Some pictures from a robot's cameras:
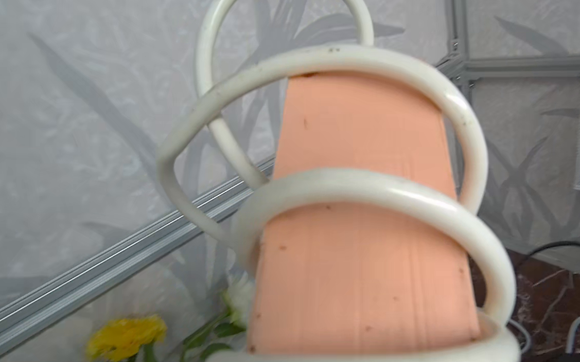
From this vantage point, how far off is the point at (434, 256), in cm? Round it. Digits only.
6
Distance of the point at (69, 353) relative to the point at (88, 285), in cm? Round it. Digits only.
9
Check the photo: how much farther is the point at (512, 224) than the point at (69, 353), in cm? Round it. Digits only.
34
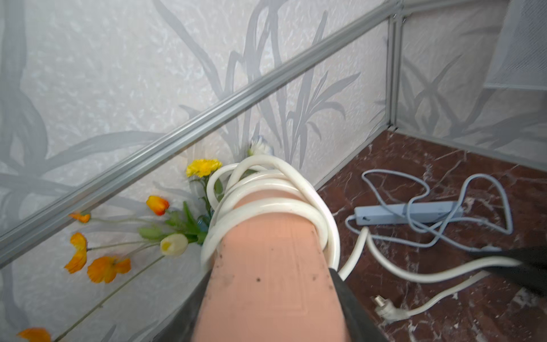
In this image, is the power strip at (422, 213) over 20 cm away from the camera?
Yes.
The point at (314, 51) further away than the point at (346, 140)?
No.
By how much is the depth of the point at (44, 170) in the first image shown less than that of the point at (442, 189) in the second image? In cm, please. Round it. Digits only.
13
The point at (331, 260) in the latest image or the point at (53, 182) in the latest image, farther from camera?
point at (53, 182) in the latest image
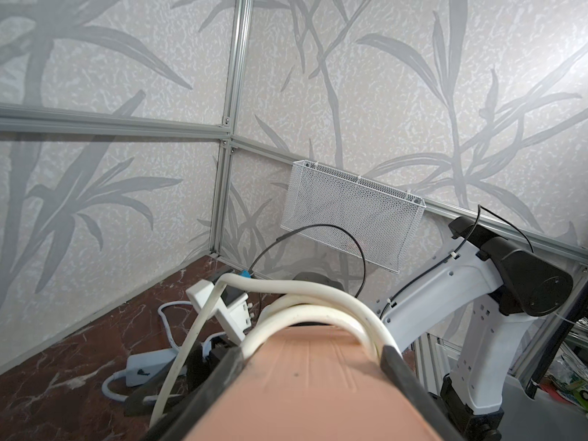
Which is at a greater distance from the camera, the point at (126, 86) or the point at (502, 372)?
point at (126, 86)
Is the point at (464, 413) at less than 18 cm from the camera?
No.
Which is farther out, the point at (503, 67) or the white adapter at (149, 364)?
point at (503, 67)
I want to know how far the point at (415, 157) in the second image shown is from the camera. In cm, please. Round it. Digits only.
63
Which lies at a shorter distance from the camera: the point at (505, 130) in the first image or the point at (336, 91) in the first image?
point at (336, 91) in the first image
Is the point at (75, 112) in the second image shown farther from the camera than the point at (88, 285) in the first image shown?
No.
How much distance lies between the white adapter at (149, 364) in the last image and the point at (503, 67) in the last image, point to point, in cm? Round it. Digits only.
93
